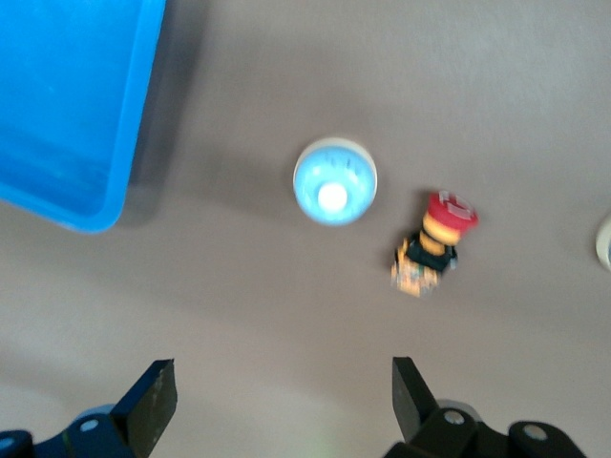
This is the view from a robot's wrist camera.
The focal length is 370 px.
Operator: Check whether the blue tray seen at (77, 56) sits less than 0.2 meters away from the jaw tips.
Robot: no
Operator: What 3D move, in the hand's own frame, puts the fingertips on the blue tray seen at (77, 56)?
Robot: 0.157 meters to the left, then 0.174 meters up, then 0.128 meters forward
